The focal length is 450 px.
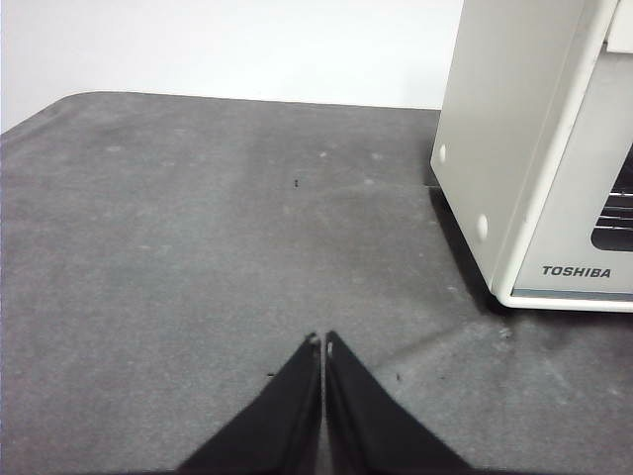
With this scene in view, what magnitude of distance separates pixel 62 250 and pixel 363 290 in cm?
23.1

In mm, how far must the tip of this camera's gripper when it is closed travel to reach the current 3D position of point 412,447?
55

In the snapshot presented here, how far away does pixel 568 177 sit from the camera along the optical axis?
9.11 inches

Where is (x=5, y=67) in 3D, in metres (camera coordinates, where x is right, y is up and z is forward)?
(-0.478, 0.256, 0.673)

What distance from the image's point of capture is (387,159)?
0.528 meters

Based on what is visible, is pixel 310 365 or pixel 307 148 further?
pixel 307 148

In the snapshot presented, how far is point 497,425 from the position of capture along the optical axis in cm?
23.7

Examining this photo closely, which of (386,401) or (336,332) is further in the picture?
(336,332)

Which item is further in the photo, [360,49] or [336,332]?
[360,49]

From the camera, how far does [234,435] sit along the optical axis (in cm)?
7.4

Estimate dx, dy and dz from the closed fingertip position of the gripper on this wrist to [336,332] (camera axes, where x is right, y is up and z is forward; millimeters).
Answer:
(7, -31, 165)

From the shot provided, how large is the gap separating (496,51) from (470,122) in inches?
2.29

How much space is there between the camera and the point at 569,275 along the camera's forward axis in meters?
0.269

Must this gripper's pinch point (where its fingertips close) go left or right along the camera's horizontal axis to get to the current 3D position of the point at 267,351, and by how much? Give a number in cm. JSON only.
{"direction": "left", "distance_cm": 3.5}

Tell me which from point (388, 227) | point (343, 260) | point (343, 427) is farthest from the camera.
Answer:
point (388, 227)

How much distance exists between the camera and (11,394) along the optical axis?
0.238 m

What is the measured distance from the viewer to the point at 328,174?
1.596ft

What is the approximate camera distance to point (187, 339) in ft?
0.904

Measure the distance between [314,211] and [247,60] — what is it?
1.190ft

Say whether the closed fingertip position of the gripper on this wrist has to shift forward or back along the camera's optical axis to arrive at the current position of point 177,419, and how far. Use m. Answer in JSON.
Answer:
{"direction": "forward", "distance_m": 0.108}

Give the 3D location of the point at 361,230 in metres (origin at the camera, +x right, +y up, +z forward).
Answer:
(0.033, 0.007, 0.393)

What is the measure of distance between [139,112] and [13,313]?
0.404 meters

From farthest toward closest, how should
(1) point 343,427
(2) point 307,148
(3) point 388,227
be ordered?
(2) point 307,148, (3) point 388,227, (1) point 343,427

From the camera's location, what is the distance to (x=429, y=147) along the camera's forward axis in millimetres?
564

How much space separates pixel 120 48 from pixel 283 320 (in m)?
0.563

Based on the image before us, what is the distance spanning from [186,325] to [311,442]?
209mm

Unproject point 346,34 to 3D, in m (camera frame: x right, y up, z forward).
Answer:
(0.033, 0.294, 0.650)
